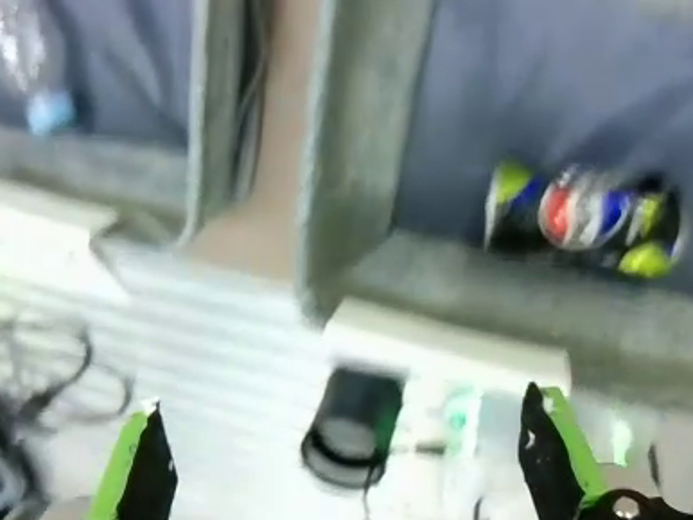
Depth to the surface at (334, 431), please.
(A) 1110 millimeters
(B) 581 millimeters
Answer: B
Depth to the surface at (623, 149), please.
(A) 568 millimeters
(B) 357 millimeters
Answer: B
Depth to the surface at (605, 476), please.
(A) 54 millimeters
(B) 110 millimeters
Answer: B
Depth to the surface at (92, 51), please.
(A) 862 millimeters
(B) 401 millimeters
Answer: B
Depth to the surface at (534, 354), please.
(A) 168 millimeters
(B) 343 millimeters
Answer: B
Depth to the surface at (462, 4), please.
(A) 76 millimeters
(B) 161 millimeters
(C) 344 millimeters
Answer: C
